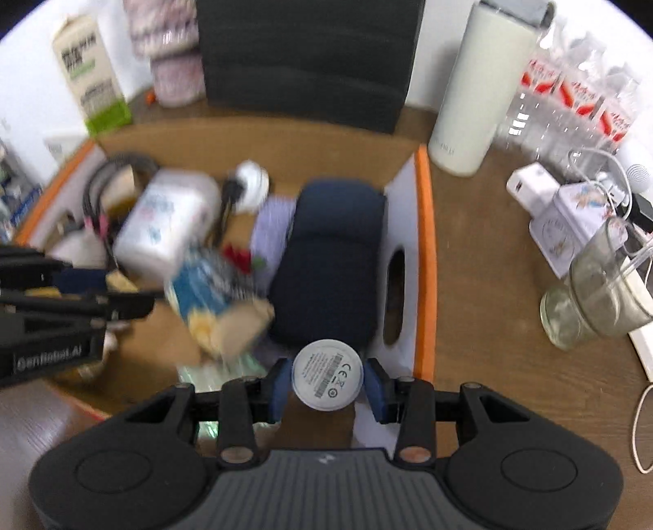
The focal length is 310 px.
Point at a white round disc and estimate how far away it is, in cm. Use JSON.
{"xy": [327, 373], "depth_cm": 13.7}
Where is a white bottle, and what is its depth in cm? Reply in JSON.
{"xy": [482, 86], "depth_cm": 19.3}
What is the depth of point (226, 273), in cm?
16.3
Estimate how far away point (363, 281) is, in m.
0.191
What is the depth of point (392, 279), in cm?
19.5
